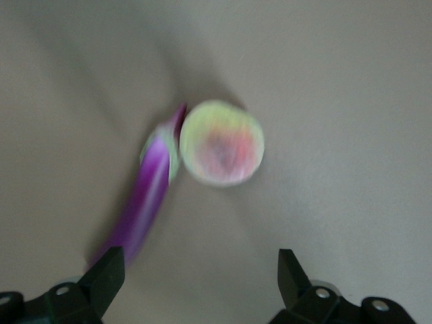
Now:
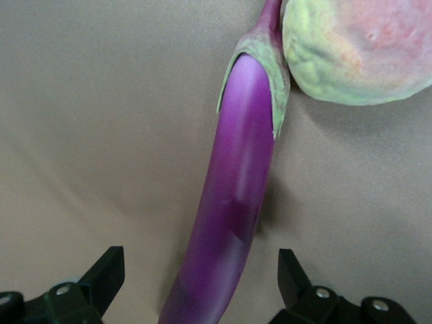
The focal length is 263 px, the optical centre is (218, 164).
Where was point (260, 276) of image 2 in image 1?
[152, 244]
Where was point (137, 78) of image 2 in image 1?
[91, 117]
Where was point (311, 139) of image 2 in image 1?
[192, 178]
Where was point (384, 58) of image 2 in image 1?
[211, 174]
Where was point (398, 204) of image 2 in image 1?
[230, 218]
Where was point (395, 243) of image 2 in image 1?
[225, 236]
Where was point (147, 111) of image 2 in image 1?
[95, 139]
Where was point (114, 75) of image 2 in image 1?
[74, 110]
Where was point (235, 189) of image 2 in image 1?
[142, 205]
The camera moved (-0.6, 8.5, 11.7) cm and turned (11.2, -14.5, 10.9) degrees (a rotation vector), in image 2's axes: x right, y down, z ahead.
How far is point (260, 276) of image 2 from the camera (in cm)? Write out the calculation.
Match in image 1: (152, 244)
Lens distortion: small
Corrected for the turn = (152, 244) rotated by (-11.2, 14.5, -10.9) degrees = (239, 307)
Disparity in y = 307 - 276 = 31 px
Pixels from centre = 307 - 164 = 143 px
Depth = (focal length * move down - pixels from centre * move ahead) / disparity = (263 * 8.5 - 143 * 11.7) / 31 = (2235.5 - 1673.1) / 31 = 562.4 / 31 = 18.1 cm
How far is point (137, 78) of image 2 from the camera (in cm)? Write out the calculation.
Match in image 1: (91, 117)
Lens distortion: small
Corrected for the turn = (91, 117) rotated by (-11.2, 14.5, -10.9) degrees = (165, 187)
Disparity in y = 187 - 78 = 109 px
Pixels from centre = 187 - 164 = 23 px
Depth = (focal length * move down - pixels from centre * move ahead) / disparity = (263 * 8.5 - 23 * 11.7) / 109 = (2235.5 - 269.1) / 109 = 1966.4 / 109 = 18.0 cm
